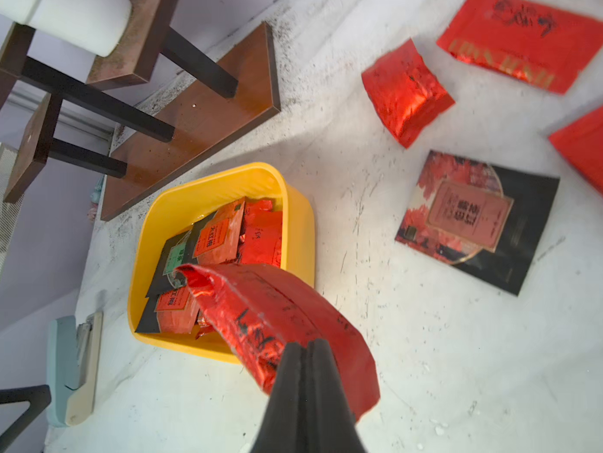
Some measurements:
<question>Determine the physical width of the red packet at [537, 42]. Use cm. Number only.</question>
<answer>5.6</answer>
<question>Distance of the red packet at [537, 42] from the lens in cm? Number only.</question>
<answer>22.0</answer>
